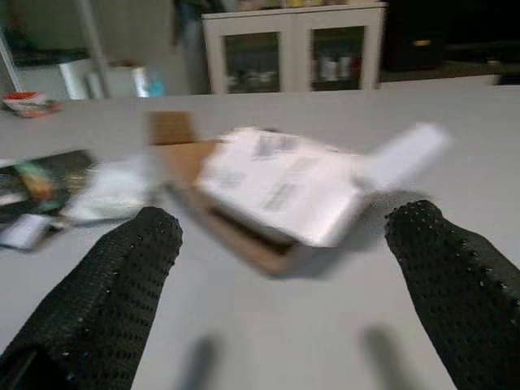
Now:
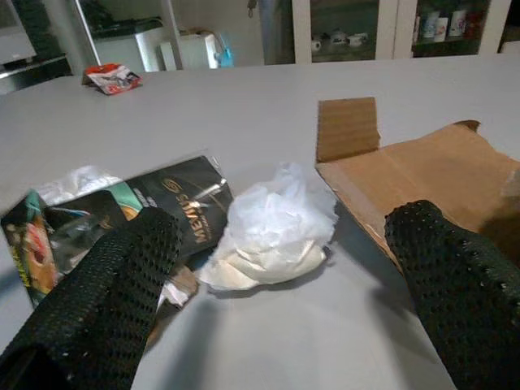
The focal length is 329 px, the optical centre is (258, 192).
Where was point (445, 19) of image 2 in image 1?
[335, 63]
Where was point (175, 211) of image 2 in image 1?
[60, 178]
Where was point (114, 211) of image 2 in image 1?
[18, 176]
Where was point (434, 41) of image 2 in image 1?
[328, 80]
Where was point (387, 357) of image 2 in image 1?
hidden
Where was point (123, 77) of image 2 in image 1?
[41, 103]
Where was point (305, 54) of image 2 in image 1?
[219, 86]
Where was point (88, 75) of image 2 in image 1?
[5, 101]
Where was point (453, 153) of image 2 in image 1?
hidden
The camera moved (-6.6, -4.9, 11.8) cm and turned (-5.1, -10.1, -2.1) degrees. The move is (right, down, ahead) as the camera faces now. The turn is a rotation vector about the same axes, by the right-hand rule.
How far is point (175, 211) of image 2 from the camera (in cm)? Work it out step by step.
Match in image 1: (60, 178)
Lens distortion: small
Corrected for the turn = (60, 178) rotated by (5.1, 10.1, 2.1) degrees = (132, 145)
Disparity in y = 145 - 211 = -66 px
Pixels from centre = 145 - 192 = -47 px
Depth = (focal length * move down - pixels from centre * move ahead) / disparity = (329 * (-4.9) - (-47) * 11.8) / (-66) = (-1612.1 - (-554.6)) / (-66) = -1057.5 / (-66) = 16.0 cm
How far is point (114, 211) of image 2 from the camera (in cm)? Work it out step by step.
Match in image 1: (18, 176)
Lens distortion: small
Corrected for the turn = (18, 176) rotated by (5.1, 10.1, 2.1) degrees = (97, 143)
Disparity in y = 143 - 211 = -68 px
Pixels from centre = 143 - 192 = -49 px
Depth = (focal length * move down - pixels from centre * move ahead) / disparity = (329 * (-4.9) - (-49) * 11.8) / (-68) = (-1612.1 - (-578.2)) / (-68) = -1033.9 / (-68) = 15.2 cm
